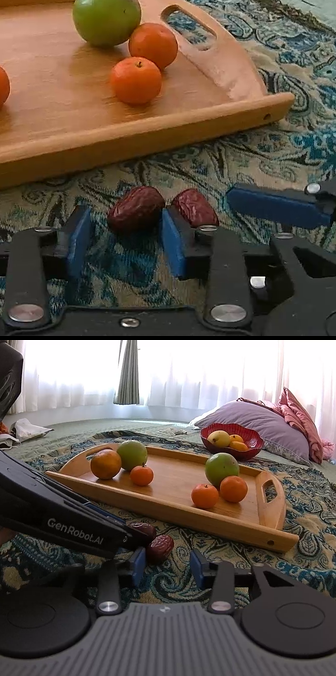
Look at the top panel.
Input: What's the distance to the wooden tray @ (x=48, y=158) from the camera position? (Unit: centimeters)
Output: 16.8
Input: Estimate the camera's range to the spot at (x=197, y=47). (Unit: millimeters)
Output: 336
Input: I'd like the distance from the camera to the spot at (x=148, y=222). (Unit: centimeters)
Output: 16.2
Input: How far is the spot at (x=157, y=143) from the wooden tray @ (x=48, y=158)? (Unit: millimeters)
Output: 67
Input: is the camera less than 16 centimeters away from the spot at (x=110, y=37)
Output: nope
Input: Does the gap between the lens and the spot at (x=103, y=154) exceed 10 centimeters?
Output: yep
